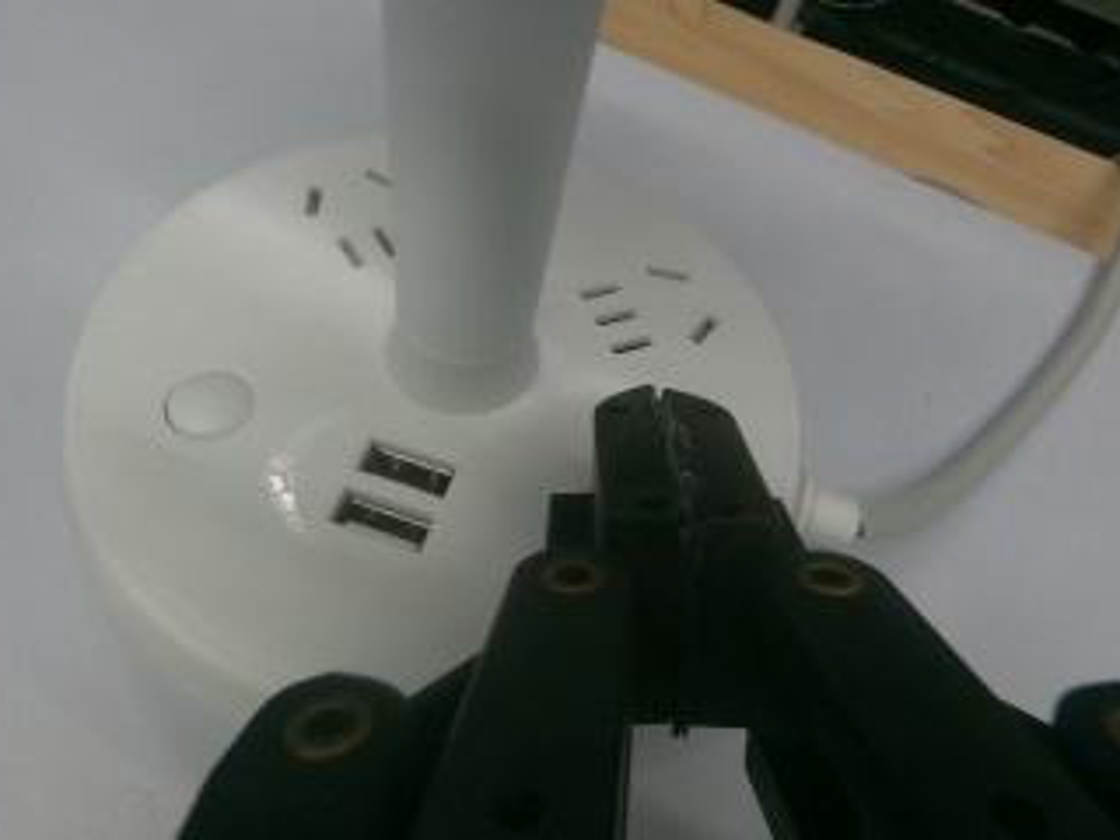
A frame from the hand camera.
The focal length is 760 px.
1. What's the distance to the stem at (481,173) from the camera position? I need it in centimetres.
That's 8.5cm.
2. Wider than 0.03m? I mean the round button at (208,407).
no
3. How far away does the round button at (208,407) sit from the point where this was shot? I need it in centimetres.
About 11.0cm.
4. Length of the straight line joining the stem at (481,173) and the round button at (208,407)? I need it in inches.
Approximately 2.2in.
